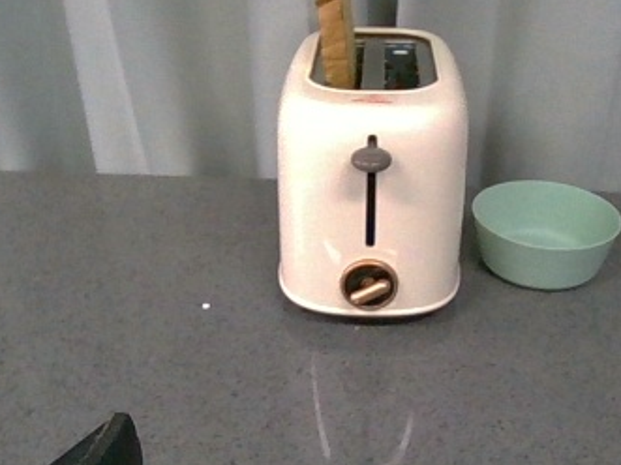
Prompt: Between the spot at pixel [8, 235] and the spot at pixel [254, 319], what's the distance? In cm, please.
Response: Estimated: 27.1 cm.

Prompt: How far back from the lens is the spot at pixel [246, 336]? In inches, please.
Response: 21.1 in or so.

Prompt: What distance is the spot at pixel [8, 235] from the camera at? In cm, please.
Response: Its depth is about 68.9 cm.

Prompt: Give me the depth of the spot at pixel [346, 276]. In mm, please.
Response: Roughly 504 mm.

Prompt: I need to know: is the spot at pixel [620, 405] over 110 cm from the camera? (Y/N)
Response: N

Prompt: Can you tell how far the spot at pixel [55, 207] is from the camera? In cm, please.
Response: 74.0 cm, roughly.

